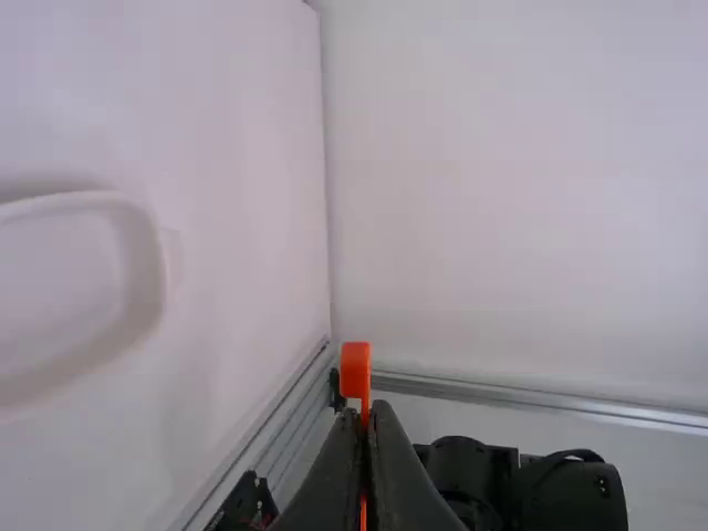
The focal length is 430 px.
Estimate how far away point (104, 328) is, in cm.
39.0
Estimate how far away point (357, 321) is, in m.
1.018
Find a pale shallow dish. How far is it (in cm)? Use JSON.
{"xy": [82, 260], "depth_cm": 37.0}
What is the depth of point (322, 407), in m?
0.907
